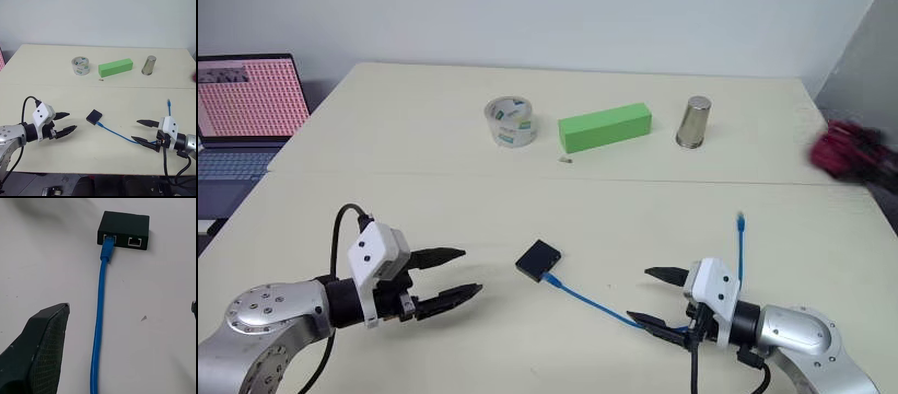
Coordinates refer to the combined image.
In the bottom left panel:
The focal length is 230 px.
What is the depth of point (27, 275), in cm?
21.6
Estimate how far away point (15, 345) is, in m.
0.07
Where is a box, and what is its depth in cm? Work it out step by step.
Position in the image: (124, 230)
Edges: (99, 227), (148, 233)
Apparent span = sqrt((148 - 99)**2 + (233 - 227)**2) = 49 px
True span ~ 5.4 cm
Distance from the camera = focal length * true span / apparent span = 230 * 5.4 / 49 = 25.3 cm
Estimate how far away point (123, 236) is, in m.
0.24
